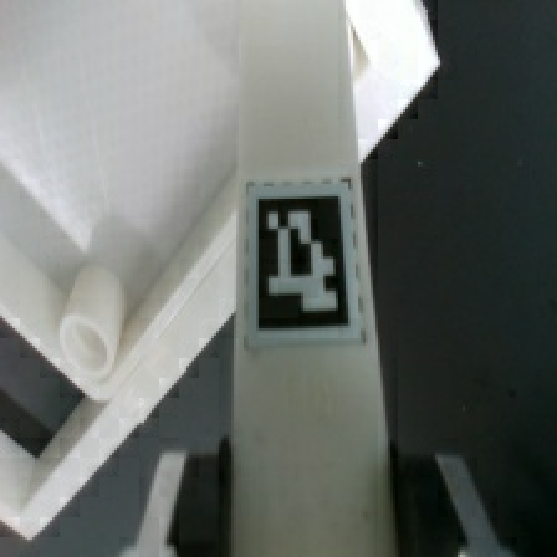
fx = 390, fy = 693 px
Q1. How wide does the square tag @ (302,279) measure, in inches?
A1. 0.9

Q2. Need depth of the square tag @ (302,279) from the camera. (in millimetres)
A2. 86

